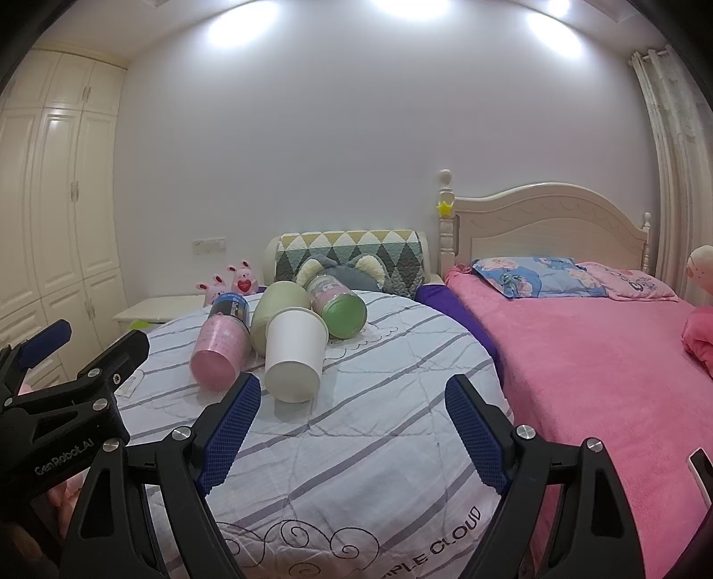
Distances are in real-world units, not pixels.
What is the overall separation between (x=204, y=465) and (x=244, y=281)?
1.05 meters

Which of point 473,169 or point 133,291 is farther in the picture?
point 133,291

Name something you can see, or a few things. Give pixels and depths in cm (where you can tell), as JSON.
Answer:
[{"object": "white paper cup", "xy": [293, 356], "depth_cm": 23.6}, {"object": "pale green cup", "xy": [276, 307]}, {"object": "pink-and-green cup", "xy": [338, 307], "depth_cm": 35.9}, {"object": "pink bed", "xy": [601, 356]}]

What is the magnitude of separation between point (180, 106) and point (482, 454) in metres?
1.94

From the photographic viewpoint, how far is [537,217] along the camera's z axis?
1.16m

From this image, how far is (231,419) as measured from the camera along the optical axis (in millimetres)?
84

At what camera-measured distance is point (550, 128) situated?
39.09 inches

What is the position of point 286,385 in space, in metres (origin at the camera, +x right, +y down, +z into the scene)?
(-0.058, 0.073, 0.238)

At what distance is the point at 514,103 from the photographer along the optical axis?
0.98m

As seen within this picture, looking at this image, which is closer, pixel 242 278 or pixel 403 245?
pixel 242 278

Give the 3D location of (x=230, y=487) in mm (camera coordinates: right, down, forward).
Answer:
(-84, 127, 148)

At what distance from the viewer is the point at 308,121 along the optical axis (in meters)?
1.13

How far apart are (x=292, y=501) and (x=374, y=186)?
1.30m

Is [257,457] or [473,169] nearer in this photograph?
[257,457]

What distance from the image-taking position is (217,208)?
1.32 metres

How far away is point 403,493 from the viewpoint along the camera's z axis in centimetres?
14.6

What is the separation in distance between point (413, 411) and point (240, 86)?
1668 millimetres

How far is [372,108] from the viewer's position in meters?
1.08
